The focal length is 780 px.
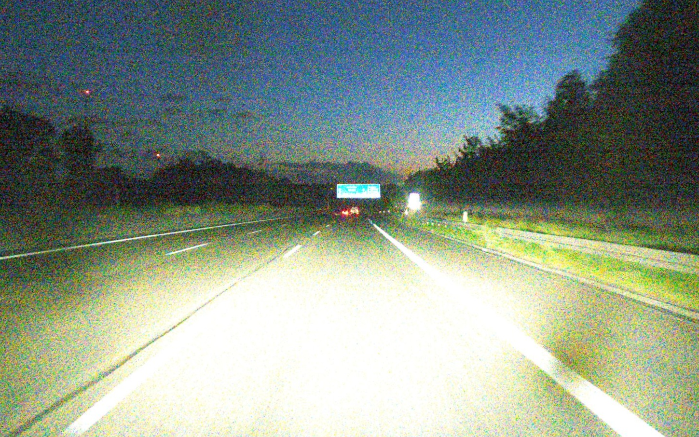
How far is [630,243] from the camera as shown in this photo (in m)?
15.6

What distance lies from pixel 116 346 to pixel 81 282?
7039 mm

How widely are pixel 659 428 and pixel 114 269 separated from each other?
1426 cm

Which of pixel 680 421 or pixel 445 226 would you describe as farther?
pixel 445 226

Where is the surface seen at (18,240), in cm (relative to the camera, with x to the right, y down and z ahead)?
(-1015, 65, 2412)

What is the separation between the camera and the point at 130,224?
120ft

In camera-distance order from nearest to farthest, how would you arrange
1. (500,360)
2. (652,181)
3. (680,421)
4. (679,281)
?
(680,421) → (500,360) → (679,281) → (652,181)

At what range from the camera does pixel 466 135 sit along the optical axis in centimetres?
6023

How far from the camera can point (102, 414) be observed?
5664mm

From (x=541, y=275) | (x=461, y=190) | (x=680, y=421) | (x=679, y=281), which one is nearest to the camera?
(x=680, y=421)

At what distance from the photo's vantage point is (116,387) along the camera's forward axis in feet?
21.2

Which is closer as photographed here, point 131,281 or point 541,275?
point 131,281

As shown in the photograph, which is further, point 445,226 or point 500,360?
point 445,226

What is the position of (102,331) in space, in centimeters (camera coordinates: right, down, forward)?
(-289, 126, 919)

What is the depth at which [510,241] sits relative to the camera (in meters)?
26.3

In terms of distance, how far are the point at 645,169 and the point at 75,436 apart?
1966 centimetres

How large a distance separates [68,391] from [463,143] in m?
55.3

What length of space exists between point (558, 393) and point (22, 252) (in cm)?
1923

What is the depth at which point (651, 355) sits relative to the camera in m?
8.24

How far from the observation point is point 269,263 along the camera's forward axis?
66.1 feet

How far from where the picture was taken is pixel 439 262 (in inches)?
851

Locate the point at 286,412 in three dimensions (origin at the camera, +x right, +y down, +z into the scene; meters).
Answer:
(-0.47, 1.37, 5.84)

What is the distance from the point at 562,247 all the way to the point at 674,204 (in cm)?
302
